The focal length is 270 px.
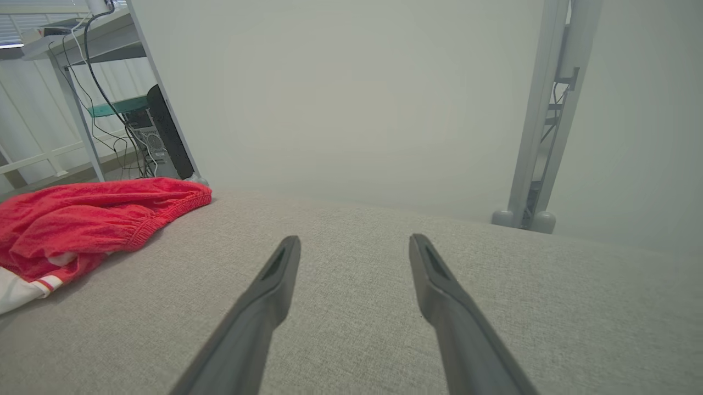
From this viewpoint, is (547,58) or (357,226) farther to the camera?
(547,58)

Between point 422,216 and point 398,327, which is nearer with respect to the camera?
point 398,327

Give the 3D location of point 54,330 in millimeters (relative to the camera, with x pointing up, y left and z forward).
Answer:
(-102, 274, 237)

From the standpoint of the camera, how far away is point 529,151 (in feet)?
1.64

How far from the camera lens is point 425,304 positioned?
8.5cm

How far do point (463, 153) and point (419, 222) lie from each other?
0.30 metres

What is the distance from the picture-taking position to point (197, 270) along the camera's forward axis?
28.5cm

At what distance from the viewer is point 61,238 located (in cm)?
28.7

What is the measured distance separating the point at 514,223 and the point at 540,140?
0.18m

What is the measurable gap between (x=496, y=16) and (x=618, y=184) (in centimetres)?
35.6

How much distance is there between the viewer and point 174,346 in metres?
0.20

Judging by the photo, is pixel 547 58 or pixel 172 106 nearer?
pixel 547 58

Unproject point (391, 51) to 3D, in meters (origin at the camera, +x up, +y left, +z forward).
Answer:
(0.323, -0.077, 0.514)

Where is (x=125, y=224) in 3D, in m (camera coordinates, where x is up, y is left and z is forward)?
(-0.006, 0.278, 0.328)

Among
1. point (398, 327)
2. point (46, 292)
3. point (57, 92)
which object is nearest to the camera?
point (398, 327)

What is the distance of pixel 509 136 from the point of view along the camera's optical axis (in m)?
0.50

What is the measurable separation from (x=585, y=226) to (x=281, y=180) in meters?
0.74

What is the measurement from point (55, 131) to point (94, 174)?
389 millimetres

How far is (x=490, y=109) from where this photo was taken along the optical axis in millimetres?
490

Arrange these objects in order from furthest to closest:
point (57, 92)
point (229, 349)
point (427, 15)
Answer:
point (57, 92) → point (427, 15) → point (229, 349)

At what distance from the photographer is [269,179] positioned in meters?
0.84

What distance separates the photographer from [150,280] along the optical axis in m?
0.28

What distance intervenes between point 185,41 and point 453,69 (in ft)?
2.29
